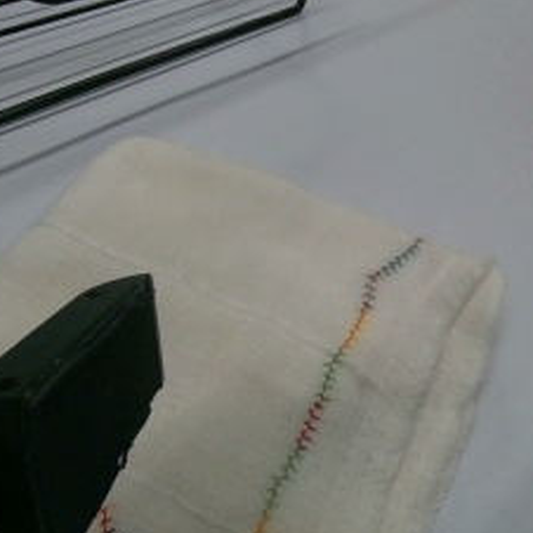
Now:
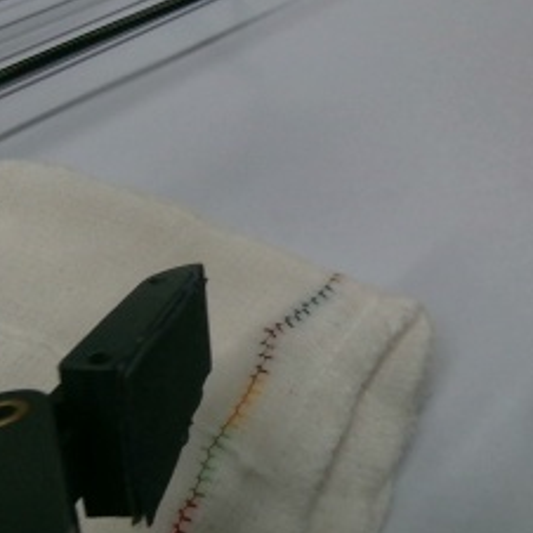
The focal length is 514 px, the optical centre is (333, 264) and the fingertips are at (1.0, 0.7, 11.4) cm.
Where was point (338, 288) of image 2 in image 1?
[424, 247]
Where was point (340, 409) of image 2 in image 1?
[435, 337]
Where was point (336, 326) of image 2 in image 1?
[425, 275]
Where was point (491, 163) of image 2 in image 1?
[530, 165]
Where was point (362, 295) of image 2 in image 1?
[444, 253]
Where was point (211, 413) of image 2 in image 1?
[330, 336]
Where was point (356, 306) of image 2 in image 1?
[440, 261]
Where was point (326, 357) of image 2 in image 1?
[419, 298]
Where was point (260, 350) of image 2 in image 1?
[365, 291]
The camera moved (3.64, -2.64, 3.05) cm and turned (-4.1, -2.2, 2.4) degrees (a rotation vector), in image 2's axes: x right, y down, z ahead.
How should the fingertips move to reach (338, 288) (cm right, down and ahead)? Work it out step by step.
Match in image 1: (424, 247)
Lens distortion: small
With the camera's turn undone = (424, 247) rotated by (4.1, 2.2, -2.4) degrees = (443, 205)
Parallax in x = 443 - 338 = 105 px
Pixels from centre = 443 - 333 = 110 px
Depth = (focal length × move right - pixels from centre × move ahead) / parallax = (514 × 3.64 - 110 × 3.05) / 105 = (1870.96 - 335.5) / 105 = 1535.46 / 105 = 14.6 cm
Right of the camera = (x - centre x) × depth / focal length = (338 - 333) × 14.6 / 514 = 0.1 cm
Down from the camera = (y - centre y) × depth / focal length = (288 - 264) × 14.6 / 514 = 0.7 cm
From the fingertips = (right, down, depth) - fingertips = (0.1, 0.7, 14.6) - (1.0, 0.7, 11.4) = (-0.9, 0.0, 3.2) cm
Would closing now pinch that exact spot? no
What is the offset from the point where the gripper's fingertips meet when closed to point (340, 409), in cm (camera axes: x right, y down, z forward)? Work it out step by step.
Match in image 1: (435, 337)
Lens distortion: small
With the camera's turn undone = (435, 337) rotated by (4.1, 2.2, -2.4) degrees = (457, 296)
Parallax in x = 457 - 340 = 117 px
Pixels from centre = 457 - 333 = 124 px
Depth = (focal length × move right - pixels from centre × move ahead) / parallax = (514 × 3.64 - 124 × 3.05) / 117 = (1870.96 - 378.2) / 117 = 1492.76 / 117 = 12.8 cm
Right of the camera = (x - centre x) × depth / focal length = (340 - 333) × 12.8 / 514 = 0.2 cm
Down from the camera = (y - centre y) × depth / focal length = (409 - 264) × 12.8 / 514 = 3.6 cm
From the fingertips = (right, down, depth) - fingertips = (0.2, 3.6, 12.8) - (1.0, 0.7, 11.4) = (-0.8, 2.9, 1.4) cm
Would closing now pinch that exact spot? no
